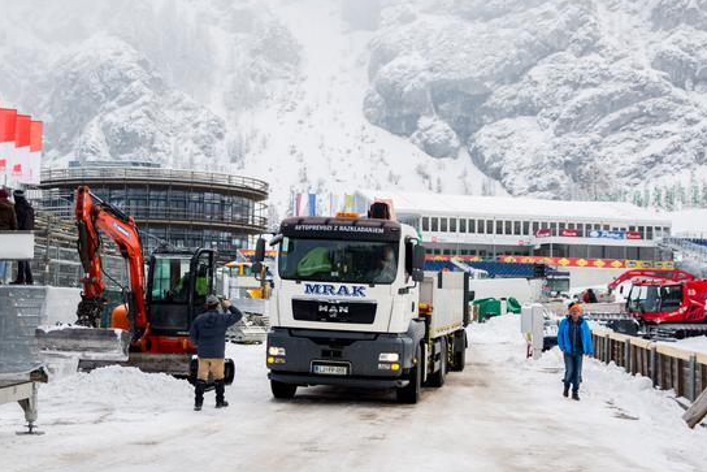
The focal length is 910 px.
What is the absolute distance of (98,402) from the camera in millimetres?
15786

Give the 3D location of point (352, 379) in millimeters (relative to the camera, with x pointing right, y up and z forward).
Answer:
(-10, -2572, 16353)

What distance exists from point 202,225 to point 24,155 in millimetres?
34180

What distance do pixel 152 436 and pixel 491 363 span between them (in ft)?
60.0

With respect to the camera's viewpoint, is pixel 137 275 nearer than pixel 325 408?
No

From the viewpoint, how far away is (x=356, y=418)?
586 inches

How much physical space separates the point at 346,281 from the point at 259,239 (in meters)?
1.74

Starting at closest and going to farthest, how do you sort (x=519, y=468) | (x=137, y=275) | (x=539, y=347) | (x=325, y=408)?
(x=519, y=468) < (x=325, y=408) < (x=137, y=275) < (x=539, y=347)

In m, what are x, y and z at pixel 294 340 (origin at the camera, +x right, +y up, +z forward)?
(-1.07, -1.88, 16.48)

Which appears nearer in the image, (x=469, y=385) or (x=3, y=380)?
(x=3, y=380)

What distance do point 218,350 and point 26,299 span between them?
4513 millimetres

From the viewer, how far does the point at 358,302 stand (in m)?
16.3

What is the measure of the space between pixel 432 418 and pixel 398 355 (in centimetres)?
149

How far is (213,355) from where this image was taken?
15604 millimetres

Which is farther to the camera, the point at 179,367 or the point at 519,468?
the point at 179,367

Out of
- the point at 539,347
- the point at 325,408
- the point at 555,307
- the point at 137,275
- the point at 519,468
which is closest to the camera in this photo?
the point at 519,468

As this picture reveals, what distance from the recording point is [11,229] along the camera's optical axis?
17.7 metres

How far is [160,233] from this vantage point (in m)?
75.2

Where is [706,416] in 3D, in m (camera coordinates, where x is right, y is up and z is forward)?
(5.74, -2.94, 14.64)

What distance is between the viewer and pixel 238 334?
118ft

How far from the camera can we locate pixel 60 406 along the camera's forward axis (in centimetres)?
1516

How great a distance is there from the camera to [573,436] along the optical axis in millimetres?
13474

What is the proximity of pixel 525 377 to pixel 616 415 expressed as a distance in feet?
24.9
